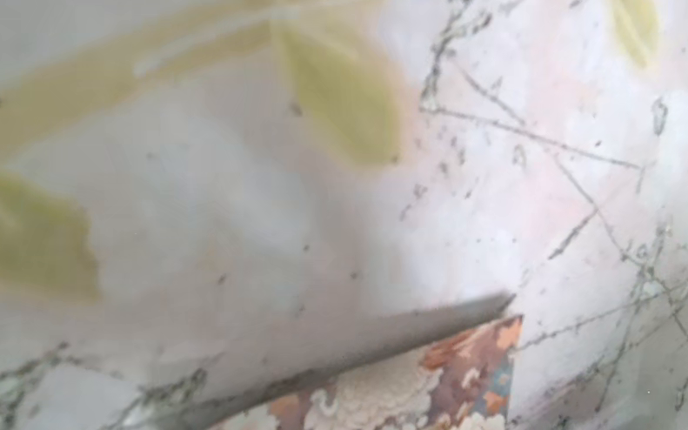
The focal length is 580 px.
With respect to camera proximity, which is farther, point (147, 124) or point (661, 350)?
point (661, 350)

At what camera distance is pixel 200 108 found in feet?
0.263

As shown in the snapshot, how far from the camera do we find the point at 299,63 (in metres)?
0.087

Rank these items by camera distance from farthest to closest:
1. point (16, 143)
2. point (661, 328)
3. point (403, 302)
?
point (661, 328) → point (403, 302) → point (16, 143)

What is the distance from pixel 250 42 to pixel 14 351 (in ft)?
0.160

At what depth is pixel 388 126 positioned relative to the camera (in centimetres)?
10.0

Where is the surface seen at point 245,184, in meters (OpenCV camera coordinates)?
(-0.015, -0.004, 0.087)

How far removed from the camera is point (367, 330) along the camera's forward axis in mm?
109

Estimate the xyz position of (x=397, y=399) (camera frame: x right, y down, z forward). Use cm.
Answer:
(1.1, 3.4, 11.4)

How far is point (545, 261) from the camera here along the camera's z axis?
13.7cm

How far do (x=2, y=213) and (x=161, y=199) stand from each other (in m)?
0.019

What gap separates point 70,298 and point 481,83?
77 millimetres

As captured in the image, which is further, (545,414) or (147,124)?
(545,414)

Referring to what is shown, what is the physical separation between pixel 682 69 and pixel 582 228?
0.047m

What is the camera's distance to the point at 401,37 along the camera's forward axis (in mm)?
96

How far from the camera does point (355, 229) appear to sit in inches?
3.98

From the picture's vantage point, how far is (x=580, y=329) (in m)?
0.154

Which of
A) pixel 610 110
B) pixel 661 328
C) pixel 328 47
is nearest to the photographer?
pixel 328 47

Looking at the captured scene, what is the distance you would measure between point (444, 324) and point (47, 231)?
78 millimetres

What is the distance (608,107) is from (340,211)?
0.075m

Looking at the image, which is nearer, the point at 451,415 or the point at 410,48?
the point at 410,48

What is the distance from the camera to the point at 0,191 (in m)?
0.069

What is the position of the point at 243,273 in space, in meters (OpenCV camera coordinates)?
(-0.016, 0.009, 0.091)
